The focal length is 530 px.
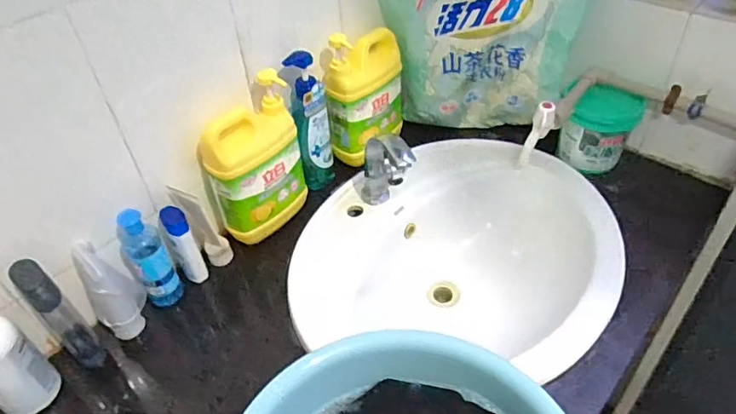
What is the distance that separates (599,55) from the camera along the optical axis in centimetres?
86.4

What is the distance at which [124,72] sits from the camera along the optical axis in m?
0.632

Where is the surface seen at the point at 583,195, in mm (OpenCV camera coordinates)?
(351, -19, 859)

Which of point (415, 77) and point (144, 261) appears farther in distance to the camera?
point (415, 77)

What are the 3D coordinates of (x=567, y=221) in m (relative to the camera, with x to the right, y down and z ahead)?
(0.327, 0.024, 0.862)

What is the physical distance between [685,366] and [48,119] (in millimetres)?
1224

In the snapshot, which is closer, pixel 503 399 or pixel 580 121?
pixel 503 399

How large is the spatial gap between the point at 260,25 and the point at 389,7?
0.253m

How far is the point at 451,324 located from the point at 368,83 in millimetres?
434

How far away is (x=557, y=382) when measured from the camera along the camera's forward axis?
662mm

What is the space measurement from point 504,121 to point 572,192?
8.23 inches

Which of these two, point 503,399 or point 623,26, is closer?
point 503,399

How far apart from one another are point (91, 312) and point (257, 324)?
251 millimetres

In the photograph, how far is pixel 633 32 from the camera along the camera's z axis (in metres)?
0.830

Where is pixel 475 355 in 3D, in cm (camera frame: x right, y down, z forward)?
(11.1, 15.4, 54.3)

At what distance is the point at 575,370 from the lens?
2.188 feet

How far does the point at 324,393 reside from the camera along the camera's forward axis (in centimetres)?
56.1

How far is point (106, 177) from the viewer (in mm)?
673

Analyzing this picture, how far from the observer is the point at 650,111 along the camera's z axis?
35.02 inches

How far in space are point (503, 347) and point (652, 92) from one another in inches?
19.13

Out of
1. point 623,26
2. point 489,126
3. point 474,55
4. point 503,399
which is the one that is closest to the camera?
point 503,399

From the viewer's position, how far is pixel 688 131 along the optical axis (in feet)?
2.913

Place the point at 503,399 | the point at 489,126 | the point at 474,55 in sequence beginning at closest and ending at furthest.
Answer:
the point at 503,399 → the point at 474,55 → the point at 489,126
